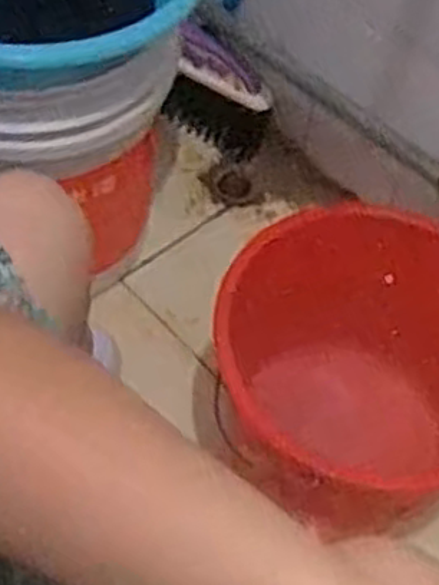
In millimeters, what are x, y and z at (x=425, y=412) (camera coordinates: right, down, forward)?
(182, 105, 845)

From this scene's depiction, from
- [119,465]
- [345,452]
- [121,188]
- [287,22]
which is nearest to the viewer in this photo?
[119,465]

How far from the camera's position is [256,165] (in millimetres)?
1223

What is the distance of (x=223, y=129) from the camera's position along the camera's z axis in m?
1.242

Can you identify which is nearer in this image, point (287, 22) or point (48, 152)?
point (48, 152)

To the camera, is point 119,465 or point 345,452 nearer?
point 119,465

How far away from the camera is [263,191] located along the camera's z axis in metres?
1.213

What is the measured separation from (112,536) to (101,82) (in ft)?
1.818

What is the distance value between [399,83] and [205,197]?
0.308 metres

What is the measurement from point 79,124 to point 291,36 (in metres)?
0.399

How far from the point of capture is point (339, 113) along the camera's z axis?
1.139 metres

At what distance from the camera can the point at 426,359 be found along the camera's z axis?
870 mm

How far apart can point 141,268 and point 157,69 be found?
37.9 cm

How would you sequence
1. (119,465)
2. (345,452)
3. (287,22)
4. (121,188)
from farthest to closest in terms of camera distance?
1. (287,22)
2. (121,188)
3. (345,452)
4. (119,465)

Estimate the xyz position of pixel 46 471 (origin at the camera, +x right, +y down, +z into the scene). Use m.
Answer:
(-0.063, 0.064, 0.350)

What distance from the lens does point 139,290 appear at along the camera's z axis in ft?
3.837

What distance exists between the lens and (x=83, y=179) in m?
0.926

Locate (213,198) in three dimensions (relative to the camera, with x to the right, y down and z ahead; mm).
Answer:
(-9, -125, 1237)

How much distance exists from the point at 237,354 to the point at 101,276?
28.7 centimetres

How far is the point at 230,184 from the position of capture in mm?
1233

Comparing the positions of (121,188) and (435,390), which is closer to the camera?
(435,390)

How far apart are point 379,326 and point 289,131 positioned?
1.289 feet

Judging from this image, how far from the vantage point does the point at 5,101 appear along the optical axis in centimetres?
82.0
